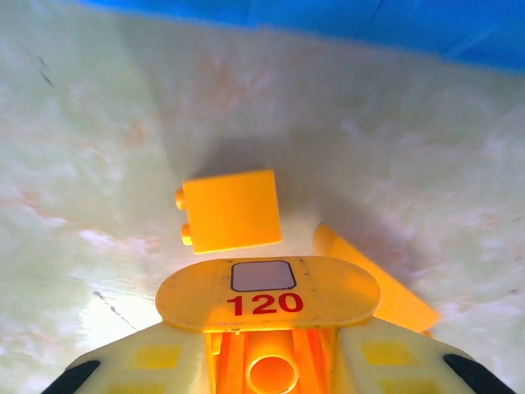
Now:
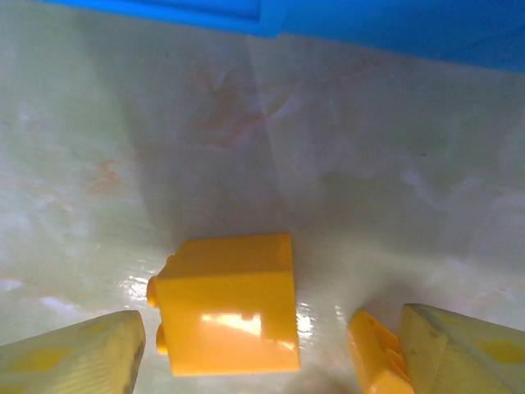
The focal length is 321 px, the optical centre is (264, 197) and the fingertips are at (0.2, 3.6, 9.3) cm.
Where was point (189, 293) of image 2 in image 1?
[207, 191]
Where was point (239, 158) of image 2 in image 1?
[232, 116]
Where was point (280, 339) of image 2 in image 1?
[267, 220]
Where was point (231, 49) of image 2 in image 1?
[225, 41]
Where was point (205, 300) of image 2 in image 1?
[217, 196]
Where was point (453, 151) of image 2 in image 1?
[373, 106]
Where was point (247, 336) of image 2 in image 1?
[245, 221]
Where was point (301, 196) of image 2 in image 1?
[275, 143]
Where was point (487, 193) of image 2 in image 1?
[396, 135]
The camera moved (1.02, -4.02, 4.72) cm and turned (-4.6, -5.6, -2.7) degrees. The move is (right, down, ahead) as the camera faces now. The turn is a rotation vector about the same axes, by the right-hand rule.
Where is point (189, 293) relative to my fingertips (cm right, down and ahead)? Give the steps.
Same point in image 1: (207, 191)
Lens distortion: small
Corrected for the turn = (207, 191) rotated by (4.6, 5.6, 2.7) degrees = (240, 163)
Disparity in y = 163 − 293 = -130 px
Pixels from centre = 163 − 197 = -34 px
Depth = (focal length × move down − pixels from centre × move ahead) ÷ disparity = (321 × (-4.02) − (-34) × 4.72) ÷ (-130) = (-1290.42 − (-160.48)) ÷ (-130) = -1129.94 ÷ (-130) = 8.7 cm
Right of the camera = (x − centre x) × depth ÷ focal length = (189 − 264) × 8.7 ÷ 321 = -2.0 cm
Down from the camera = (y − centre y) × depth ÷ focal length = (293 − 197) × 8.7 ÷ 321 = 2.6 cm
From the fingertips = (right, down, depth) − fingertips = (-2.0, 2.6, 8.7) − (0.2, 3.6, 9.3) = (-2.2, -1.0, -0.6) cm
Between the fingers? maybe
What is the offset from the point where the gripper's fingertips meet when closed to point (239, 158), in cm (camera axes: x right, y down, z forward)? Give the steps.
Same point in image 1: (232, 116)
Lens distortion: small
Corrected for the turn = (232, 116) rotated by (4.6, 5.6, 2.7) degrees = (268, 88)
Disparity in y = 88 − 158 = -70 px
Pixels from centre = 88 − 197 = -109 px
Depth = (focal length × move down − pixels from centre × move ahead) ÷ disparity = (321 × (-4.02) − (-109) × 4.72) ÷ (-70) = (-1290.42 − (-514.48)) ÷ (-70) = -775.94 ÷ (-70) = 11.1 cm
Right of the camera = (x − centre x) × depth ÷ focal length = (239 − 264) × 11.1 ÷ 321 = -0.9 cm
Down from the camera = (y − centre y) × depth ÷ focal length = (158 − 197) × 11.1 ÷ 321 = -1.3 cm
From the fingertips = (right, down, depth) − fingertips = (-0.9, -1.3, 11.1) − (0.2, 3.6, 9.3) = (-1.1, -4.9, 1.8) cm
Between the fingers? no
